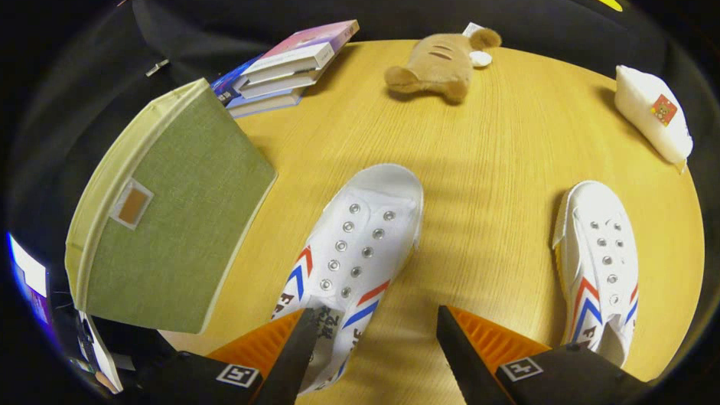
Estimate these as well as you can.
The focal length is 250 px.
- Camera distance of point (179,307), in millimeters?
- 195 millimeters, roughly.
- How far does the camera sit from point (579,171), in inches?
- Estimated at 8.1 inches.
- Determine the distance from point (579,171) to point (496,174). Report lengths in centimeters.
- Estimated: 11.3 centimeters.
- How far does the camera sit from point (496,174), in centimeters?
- 23.5 centimeters or so.
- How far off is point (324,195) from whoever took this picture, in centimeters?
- Estimated at 28.0 centimeters.
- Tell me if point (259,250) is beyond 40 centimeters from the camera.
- no
